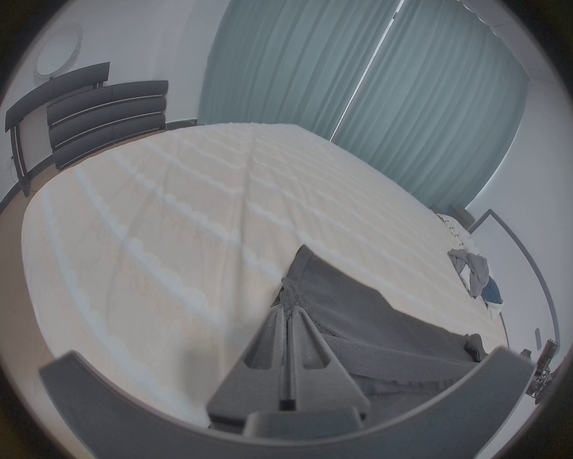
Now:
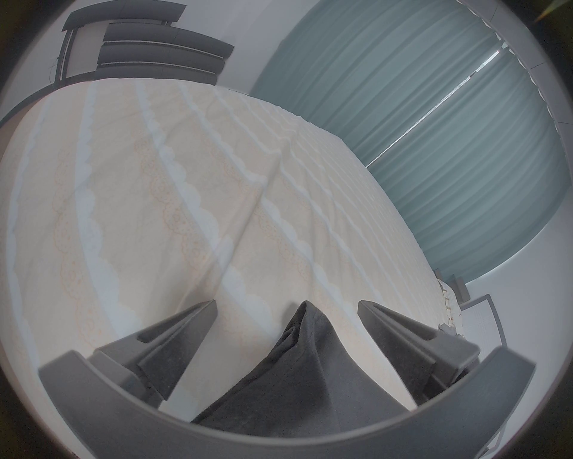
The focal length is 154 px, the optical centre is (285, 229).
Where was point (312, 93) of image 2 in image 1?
[255, 93]
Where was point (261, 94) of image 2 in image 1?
[208, 114]
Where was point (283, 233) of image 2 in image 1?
[267, 218]
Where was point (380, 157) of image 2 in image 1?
[338, 126]
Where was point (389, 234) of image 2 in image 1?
[364, 190]
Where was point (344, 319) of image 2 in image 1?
[334, 260]
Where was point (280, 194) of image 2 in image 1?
[257, 194]
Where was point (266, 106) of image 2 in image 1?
[219, 128]
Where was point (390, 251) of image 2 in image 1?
[369, 203]
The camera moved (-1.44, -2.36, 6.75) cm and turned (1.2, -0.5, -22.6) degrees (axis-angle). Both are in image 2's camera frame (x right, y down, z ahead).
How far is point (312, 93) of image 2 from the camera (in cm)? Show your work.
Match in image 1: (255, 93)
Lens distortion: too large to triangulate
Depth by eye ≈ 121.1 cm
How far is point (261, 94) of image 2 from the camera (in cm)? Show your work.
Match in image 1: (208, 114)
Lens distortion: too large to triangulate
Depth by eye ≈ 151.2 cm
